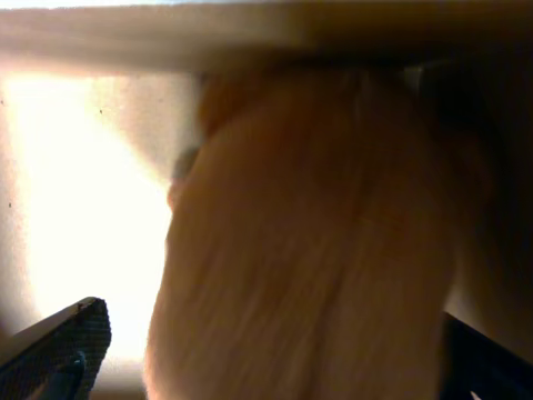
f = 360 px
The brown plush animal sits on which side of the fingers, left or right? Use a full sentence.
In the photo, the brown plush animal is found to the right of the gripper.
What's the z-distance of the brown plush animal from the camera, in centimeters? Use a full sentence.
The camera sees the brown plush animal at a depth of 7.8 centimetres.
In the robot's wrist image, does the tool tip move up or down to aim at the brown plush animal? Use a full sentence.
To aim directly at the brown plush animal, the end effector must shift, in its own camera frame, up.
